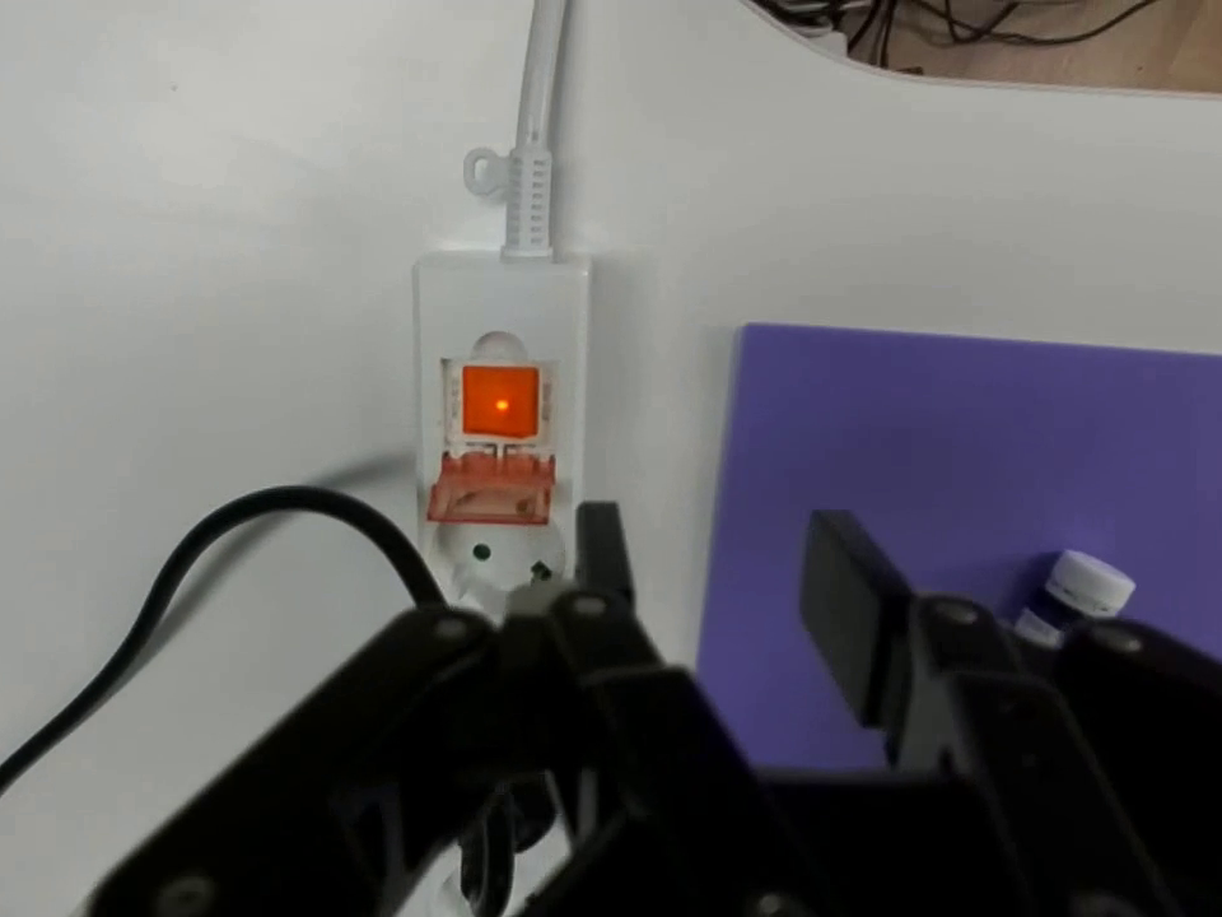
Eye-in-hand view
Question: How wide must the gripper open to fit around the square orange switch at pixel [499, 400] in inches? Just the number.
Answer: 0.9

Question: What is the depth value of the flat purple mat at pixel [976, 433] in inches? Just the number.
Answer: 11.9

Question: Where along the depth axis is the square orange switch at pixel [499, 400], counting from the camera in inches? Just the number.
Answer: 10.4

